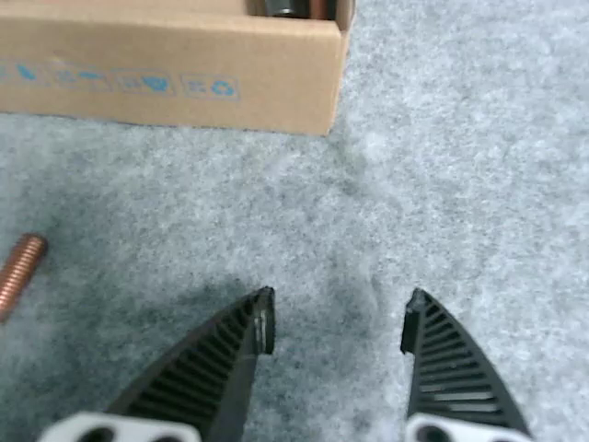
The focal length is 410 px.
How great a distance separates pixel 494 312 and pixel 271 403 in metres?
0.079

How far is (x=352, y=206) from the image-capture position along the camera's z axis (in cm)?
15.2

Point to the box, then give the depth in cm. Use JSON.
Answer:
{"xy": [277, 64], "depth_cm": 12.9}

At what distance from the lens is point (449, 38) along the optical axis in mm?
183

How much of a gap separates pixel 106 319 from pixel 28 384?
0.029 meters

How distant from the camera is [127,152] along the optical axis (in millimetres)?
159

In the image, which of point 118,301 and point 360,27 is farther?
point 360,27

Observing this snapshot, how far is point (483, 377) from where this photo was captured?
0.295 feet

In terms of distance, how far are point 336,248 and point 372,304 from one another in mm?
23

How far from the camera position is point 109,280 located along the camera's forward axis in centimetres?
14.0

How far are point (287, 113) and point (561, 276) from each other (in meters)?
0.112

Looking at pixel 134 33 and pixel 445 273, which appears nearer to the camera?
pixel 134 33

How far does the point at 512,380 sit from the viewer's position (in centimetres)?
13.2

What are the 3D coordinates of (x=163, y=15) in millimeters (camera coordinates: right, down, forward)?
(-40, -59, 119)

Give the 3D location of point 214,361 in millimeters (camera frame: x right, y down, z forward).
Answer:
(-20, 32, 94)

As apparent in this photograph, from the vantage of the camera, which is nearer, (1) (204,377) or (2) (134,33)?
(1) (204,377)

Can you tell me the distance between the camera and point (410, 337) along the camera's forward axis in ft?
0.379

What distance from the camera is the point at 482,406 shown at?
8.2 centimetres
